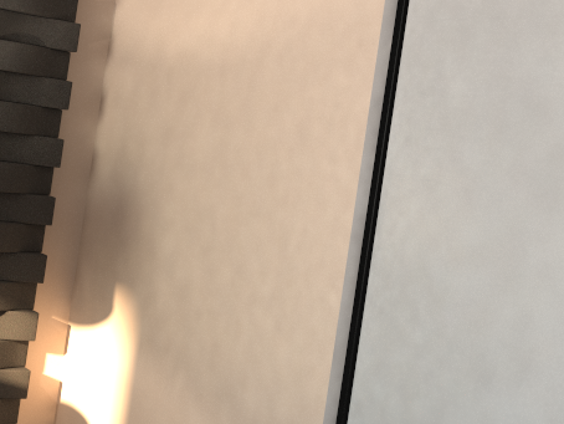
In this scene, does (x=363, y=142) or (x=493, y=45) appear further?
(x=363, y=142)

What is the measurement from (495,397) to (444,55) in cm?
80

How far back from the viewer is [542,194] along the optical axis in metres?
2.31

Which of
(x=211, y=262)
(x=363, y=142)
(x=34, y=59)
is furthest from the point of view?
(x=34, y=59)

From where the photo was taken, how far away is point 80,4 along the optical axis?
12.4ft

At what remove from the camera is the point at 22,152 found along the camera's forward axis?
3678mm

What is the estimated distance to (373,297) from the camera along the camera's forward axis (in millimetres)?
2717

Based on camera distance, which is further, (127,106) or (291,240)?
(127,106)

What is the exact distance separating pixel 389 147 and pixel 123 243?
1.27 metres

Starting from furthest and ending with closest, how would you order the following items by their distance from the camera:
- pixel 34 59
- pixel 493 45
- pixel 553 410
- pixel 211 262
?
pixel 34 59, pixel 211 262, pixel 493 45, pixel 553 410

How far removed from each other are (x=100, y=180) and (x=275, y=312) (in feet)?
3.77

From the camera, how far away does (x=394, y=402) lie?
2.63m

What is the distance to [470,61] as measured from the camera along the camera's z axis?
250 cm

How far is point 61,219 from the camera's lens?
3.87m

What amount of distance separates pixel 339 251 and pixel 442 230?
0.32 metres

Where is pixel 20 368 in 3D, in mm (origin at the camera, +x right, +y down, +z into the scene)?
(-895, 533, 3791)

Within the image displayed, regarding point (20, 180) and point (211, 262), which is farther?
point (20, 180)

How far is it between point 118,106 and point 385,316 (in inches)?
59.2

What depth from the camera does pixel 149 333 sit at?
137 inches

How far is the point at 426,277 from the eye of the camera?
2.57 metres

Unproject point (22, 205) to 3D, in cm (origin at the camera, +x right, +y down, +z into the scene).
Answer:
(-87, -2, 370)

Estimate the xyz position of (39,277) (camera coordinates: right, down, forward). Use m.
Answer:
(-0.83, 0.22, 3.76)

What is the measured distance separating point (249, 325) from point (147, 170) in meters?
0.78
